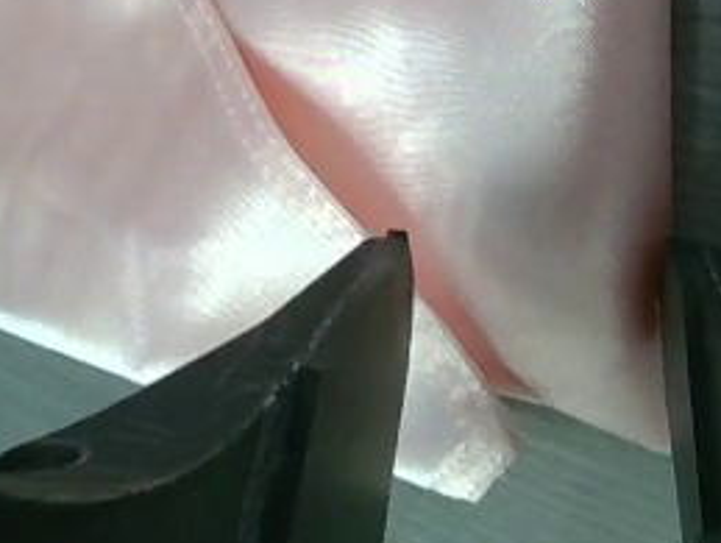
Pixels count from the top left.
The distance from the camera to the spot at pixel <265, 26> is 0.185 m.
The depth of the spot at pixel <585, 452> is 0.173 m.
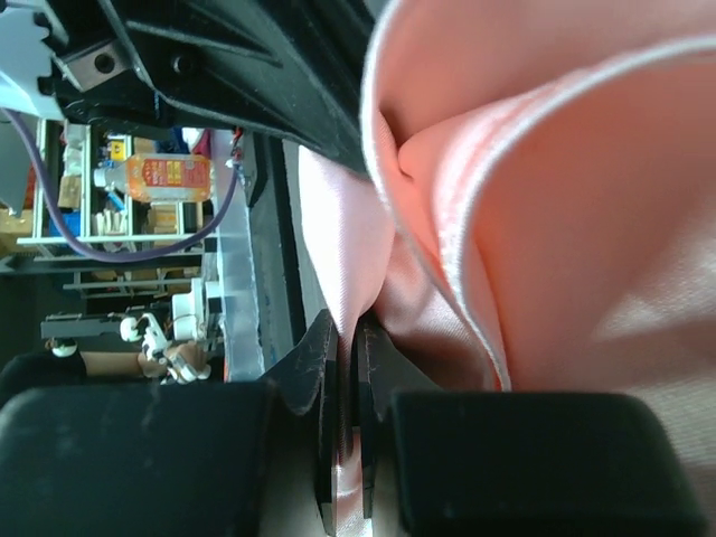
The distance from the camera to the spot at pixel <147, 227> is 3.305 m.
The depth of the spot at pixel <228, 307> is 0.685 m.
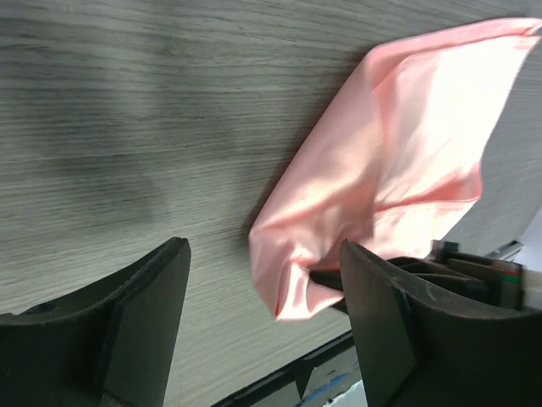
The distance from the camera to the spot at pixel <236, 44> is 0.139 m.
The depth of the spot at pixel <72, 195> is 0.131 m.
